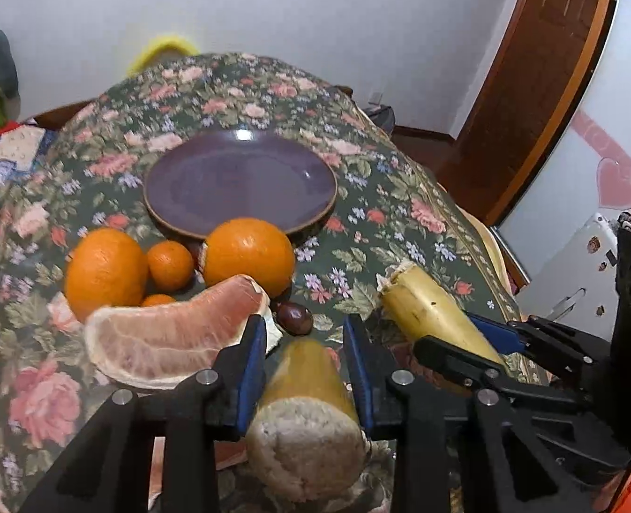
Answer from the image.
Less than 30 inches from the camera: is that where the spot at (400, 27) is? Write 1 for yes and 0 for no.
0
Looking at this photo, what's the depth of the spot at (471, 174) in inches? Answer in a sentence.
The camera's distance to the spot at (471, 174) comes out to 77.3 inches.
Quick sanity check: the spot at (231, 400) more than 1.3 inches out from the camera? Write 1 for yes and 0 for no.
1
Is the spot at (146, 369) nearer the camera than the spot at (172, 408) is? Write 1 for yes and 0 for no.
0
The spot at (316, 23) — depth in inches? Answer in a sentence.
The image puts the spot at (316, 23) at a depth of 45.0 inches.
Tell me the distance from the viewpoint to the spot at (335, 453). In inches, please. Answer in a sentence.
Relative to the camera, the spot at (335, 453) sits at a depth of 2.5 inches.
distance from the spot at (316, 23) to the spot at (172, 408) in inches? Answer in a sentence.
The real-world distance between the spot at (316, 23) and the spot at (172, 408) is approximately 65.2 inches.
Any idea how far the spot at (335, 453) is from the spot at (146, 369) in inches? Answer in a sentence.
Going straight from the spot at (335, 453) to the spot at (146, 369) covers 4.7 inches.
